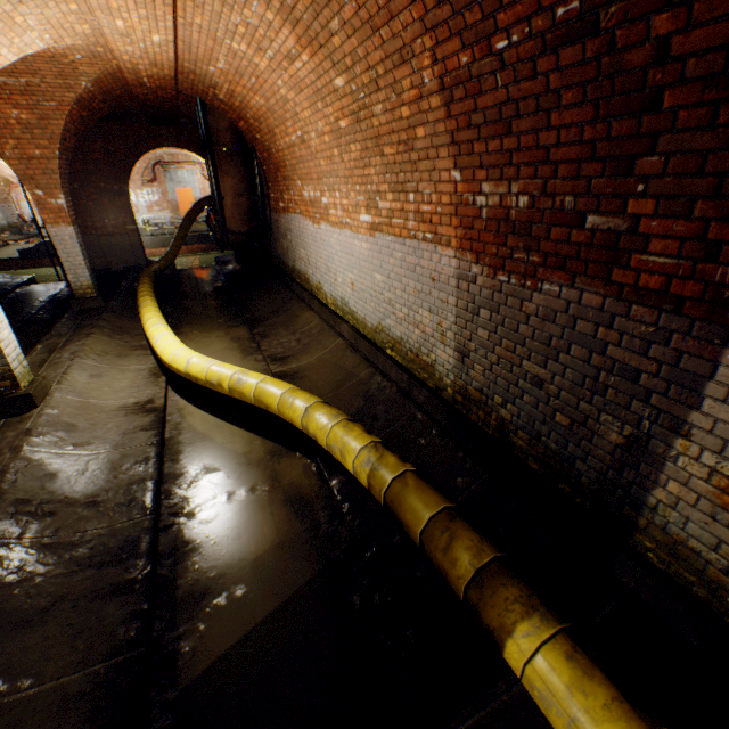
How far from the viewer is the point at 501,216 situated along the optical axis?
2791mm

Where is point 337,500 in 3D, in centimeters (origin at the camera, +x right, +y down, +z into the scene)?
(-27, 136, 364)

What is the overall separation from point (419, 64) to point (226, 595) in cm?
448

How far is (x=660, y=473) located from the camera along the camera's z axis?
85.3 inches

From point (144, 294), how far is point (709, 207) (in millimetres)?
9822

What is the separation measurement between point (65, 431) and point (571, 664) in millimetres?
5435

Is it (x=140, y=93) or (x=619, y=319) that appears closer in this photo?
(x=619, y=319)

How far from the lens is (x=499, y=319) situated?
3.09 metres

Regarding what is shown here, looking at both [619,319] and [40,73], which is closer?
[619,319]

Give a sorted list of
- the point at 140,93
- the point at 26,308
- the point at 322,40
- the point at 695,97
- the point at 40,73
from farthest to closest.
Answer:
the point at 26,308
the point at 140,93
the point at 40,73
the point at 322,40
the point at 695,97

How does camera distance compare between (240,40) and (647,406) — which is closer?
(647,406)

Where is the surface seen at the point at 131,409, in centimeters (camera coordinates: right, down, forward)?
(-333, 64, 520)

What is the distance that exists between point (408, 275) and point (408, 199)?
2.66 feet

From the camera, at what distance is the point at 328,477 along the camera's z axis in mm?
3912

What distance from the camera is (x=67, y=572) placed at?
2.97m

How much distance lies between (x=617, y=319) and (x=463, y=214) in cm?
158

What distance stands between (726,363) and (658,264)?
1.90 ft

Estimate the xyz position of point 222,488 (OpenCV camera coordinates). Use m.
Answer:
(-1.55, 1.35, 4.00)

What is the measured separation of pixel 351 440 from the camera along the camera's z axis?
354 cm

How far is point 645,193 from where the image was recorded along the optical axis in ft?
6.16

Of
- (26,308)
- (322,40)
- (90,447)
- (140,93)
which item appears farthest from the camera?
(26,308)

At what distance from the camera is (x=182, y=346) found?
5750 millimetres

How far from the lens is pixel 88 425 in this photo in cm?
470
